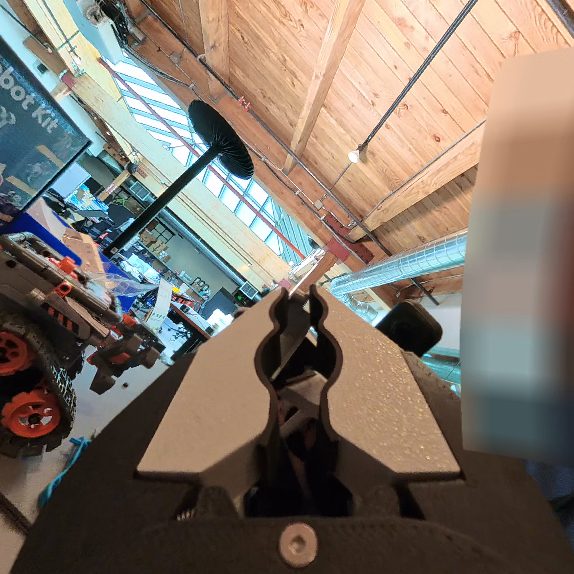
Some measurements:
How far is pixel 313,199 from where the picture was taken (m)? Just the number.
4.55

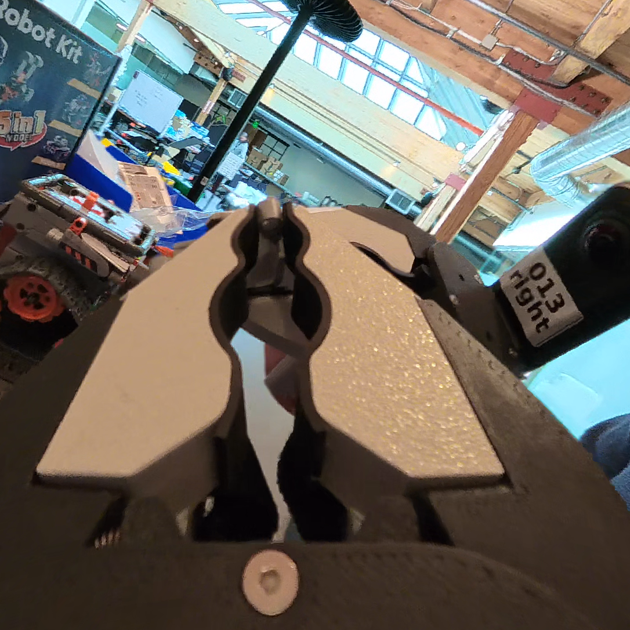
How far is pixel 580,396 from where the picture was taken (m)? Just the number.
3.83

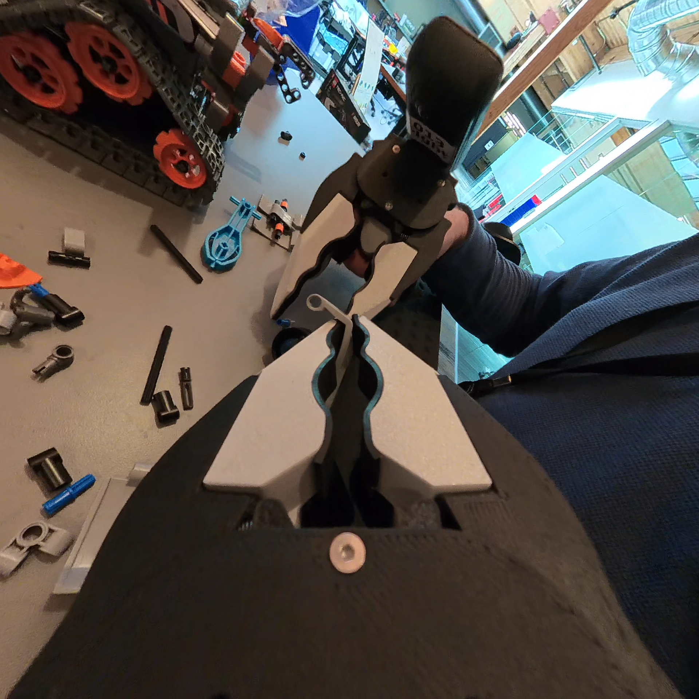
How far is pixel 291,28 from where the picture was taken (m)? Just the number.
0.45

